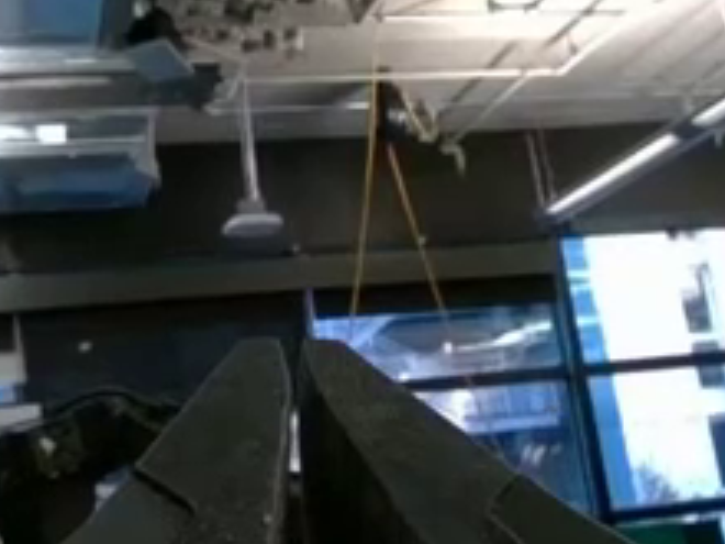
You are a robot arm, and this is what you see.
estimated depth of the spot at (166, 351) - 472.1 centimetres
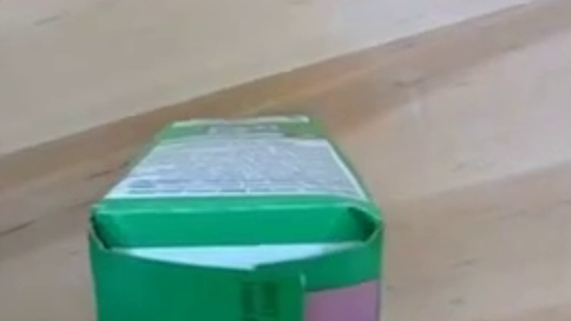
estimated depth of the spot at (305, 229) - 9.2 centimetres
